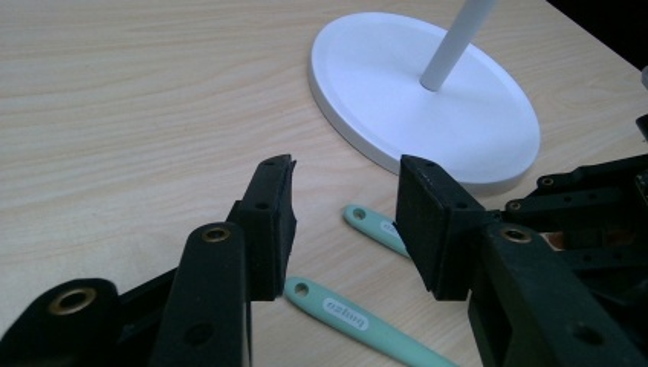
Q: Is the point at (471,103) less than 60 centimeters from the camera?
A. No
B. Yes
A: B
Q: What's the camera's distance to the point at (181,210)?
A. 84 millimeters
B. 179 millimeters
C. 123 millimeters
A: B
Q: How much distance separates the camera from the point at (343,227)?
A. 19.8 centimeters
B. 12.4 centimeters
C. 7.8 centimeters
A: A
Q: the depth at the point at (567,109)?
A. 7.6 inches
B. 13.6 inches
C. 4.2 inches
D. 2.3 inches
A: B
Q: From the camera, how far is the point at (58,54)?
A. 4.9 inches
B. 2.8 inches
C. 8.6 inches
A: C
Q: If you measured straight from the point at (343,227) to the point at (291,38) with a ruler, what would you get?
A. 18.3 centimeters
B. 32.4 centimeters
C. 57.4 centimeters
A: A
